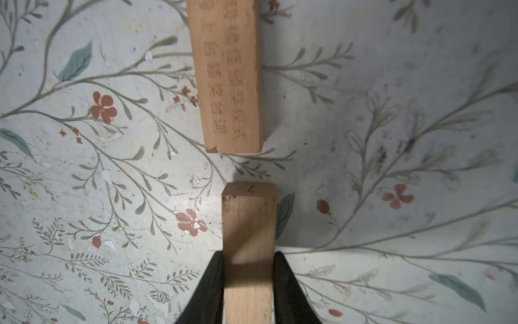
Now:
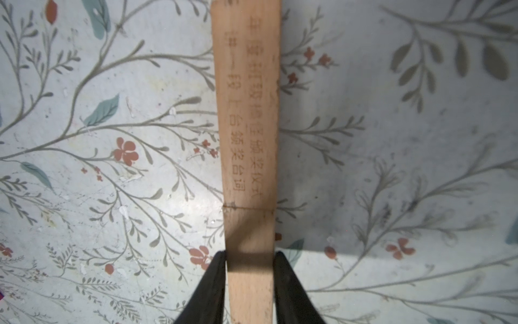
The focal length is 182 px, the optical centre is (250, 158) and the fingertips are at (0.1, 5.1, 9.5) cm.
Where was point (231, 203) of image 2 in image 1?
[212, 149]
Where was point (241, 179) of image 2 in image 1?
[221, 119]
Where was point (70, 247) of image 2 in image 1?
[56, 221]
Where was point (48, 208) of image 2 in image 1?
[30, 179]
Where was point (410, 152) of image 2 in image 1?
[405, 82]
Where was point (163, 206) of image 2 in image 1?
[146, 167]
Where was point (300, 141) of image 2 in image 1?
[285, 79]
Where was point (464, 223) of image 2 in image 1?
[467, 161]
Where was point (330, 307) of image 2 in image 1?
[325, 269]
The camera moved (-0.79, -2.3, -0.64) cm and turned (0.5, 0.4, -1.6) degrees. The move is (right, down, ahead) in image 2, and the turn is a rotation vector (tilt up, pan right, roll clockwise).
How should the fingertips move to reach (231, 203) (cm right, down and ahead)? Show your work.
In image 1: (212, 149)
Lens distortion: small
With the camera's turn undone = (212, 149) rotated by (-0.5, -0.4, 1.6) degrees = (211, 150)
Shift in y = 150 - 203 = -53 px
Pixels from centre = 150 - 158 = -8 px
Depth = (focal length * move down - pixels from centre * move ahead) / shift = (182 * (-2.3) - (-8) * (-0.64)) / (-53) = (-418.6 - 5.12) / (-53) = -423.72 / (-53) = 8.0 cm
Right of the camera ~ -0.9 cm
Down from the camera ~ 1.8 cm
From the fingertips = (right, down, depth) - fingertips = (-0.9, 1.8, 8.0) - (0.1, 5.1, 9.5) = (-1.0, -3.3, -1.5) cm
Between the fingers? no
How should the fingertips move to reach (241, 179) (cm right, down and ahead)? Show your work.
In image 1: (221, 119)
Lens distortion: small
With the camera's turn undone = (221, 119) rotated by (-0.5, -0.4, 1.6) degrees = (221, 120)
Shift in y = 120 - 179 = -59 px
Pixels from centre = 120 - 158 = -38 px
Depth = (focal length * move down - pixels from centre * move ahead) / shift = (182 * (-2.3) - (-38) * (-0.64)) / (-59) = (-418.6 - 24.32) / (-59) = -442.92 / (-59) = 7.5 cm
Right of the camera = (x - centre x) * depth / focal length = (241 - 250) * 7.5 / 182 = -0.4 cm
Down from the camera = (y - centre y) * depth / focal length = (179 - 158) * 7.5 / 182 = 0.9 cm
From the fingertips = (right, down, depth) - fingertips = (-0.4, 0.9, 7.5) - (0.1, 5.1, 9.5) = (-0.5, -4.2, -2.0) cm
Between the fingers? no
